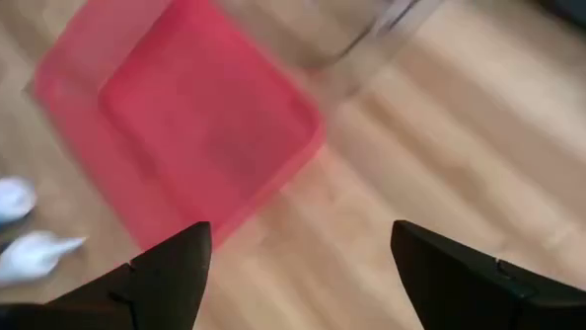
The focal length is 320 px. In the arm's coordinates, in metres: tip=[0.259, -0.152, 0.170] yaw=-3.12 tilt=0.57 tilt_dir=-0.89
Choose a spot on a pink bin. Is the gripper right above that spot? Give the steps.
Pink bin: pixel (190, 129)
Where the gripper would land: (366, 215)
Gap right in the picture ≈ -0.176 m
Gap up in the picture ≈ 0.087 m
Picture right, in the arm's axes = (cos(yaw), sin(yaw)) = (cos(-3.12), sin(-3.12)) = (-1.000, -0.022)
Picture up, in the arm's axes = (-sin(yaw), cos(yaw)) = (0.022, -1.000)
Move = gap right × picture right + gap up × picture up = -0.176 × (-1.000, -0.022) + 0.087 × (0.022, -1.000) = (0.178, -0.083) m
Target = tip + move = (0.259, -0.152) + (0.178, -0.083) = (0.437, -0.235) m
Distance to move = √(0.178² + (-0.083)²) = 0.196 m
Lined up (within 0.02 m)? 0.196 ≥ 0.02, so no
